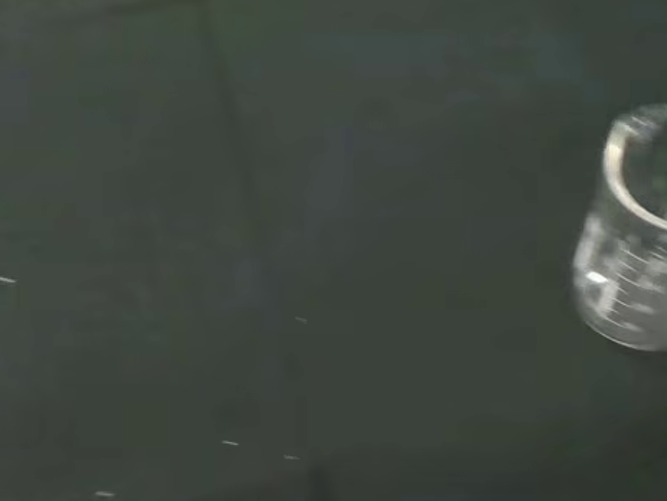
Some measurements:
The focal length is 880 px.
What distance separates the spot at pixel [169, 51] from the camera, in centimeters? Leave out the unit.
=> 56.9
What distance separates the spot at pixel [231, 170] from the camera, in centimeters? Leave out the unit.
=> 50.7
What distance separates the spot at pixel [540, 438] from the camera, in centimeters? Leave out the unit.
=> 39.9
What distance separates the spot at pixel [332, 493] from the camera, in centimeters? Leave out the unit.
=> 38.9
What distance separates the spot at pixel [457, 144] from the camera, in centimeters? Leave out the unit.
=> 50.8
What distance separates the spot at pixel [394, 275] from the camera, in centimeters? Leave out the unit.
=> 45.7
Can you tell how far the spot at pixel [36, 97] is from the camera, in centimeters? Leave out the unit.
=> 55.1
